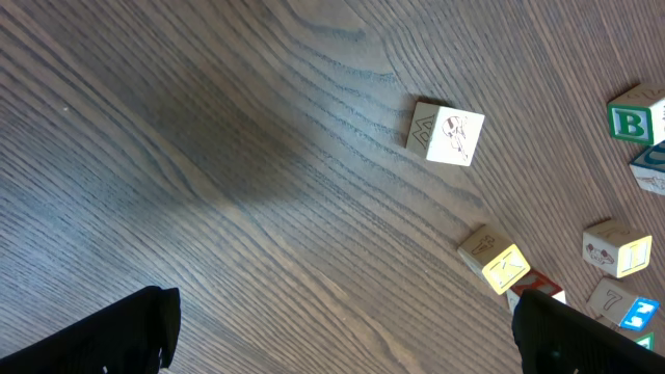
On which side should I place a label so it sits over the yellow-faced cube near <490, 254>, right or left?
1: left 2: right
2
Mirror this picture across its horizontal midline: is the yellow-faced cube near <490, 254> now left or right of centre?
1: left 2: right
2
